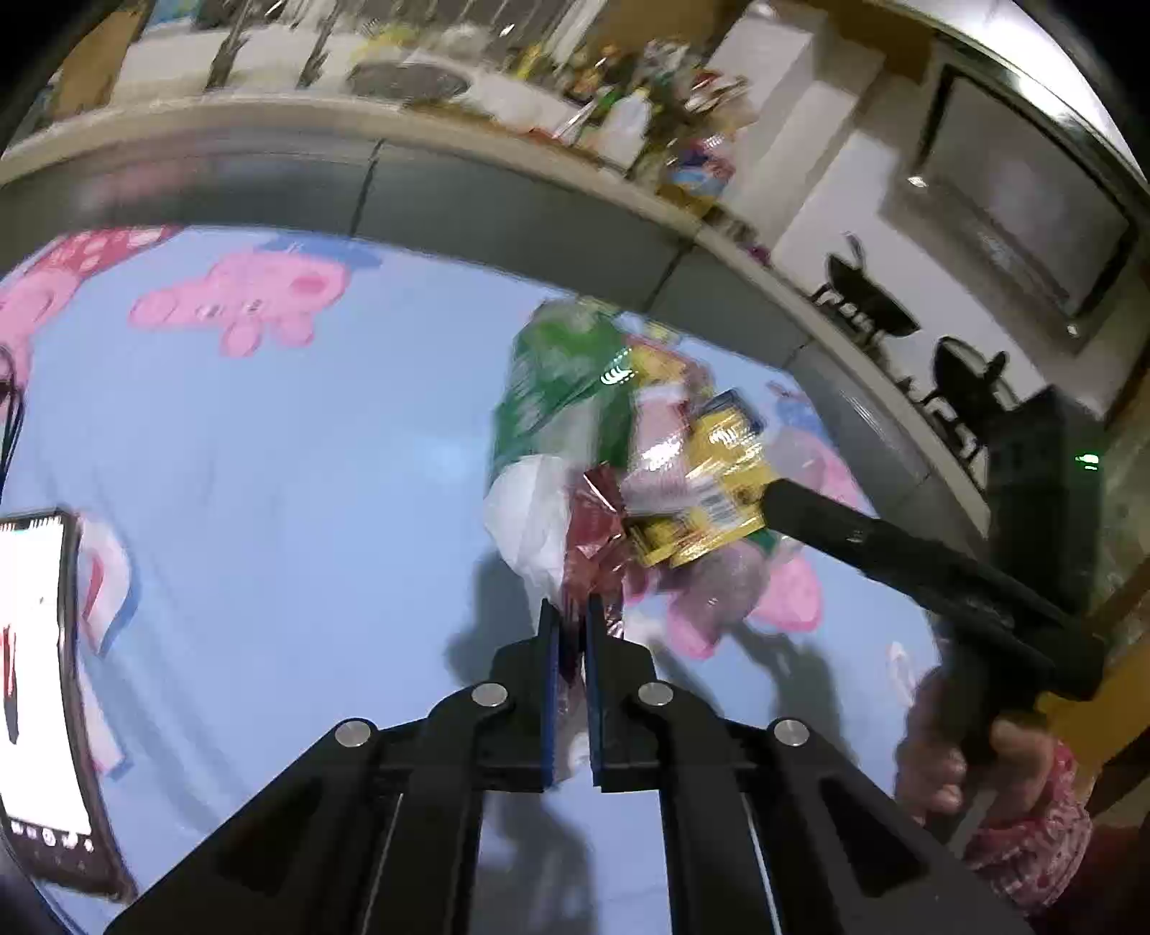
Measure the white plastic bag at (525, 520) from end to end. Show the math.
Actual span ≈ 3.5 cm
Edge pixels: (519, 574), (534, 454)
Span in the image = sqrt((534 - 519)^2 + (574 - 454)^2) = 121 px
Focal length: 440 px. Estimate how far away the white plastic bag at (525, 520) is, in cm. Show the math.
Distance = focal length * actual span / span in the image = 440 * 3.5 / 121 = 12.7 cm
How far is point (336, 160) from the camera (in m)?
0.400
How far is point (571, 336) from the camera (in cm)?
20.2
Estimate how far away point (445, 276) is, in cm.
36.6
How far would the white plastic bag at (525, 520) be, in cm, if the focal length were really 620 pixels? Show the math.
Distance = focal length * actual span / span in the image = 620 * 3.5 / 121 = 17.9 cm
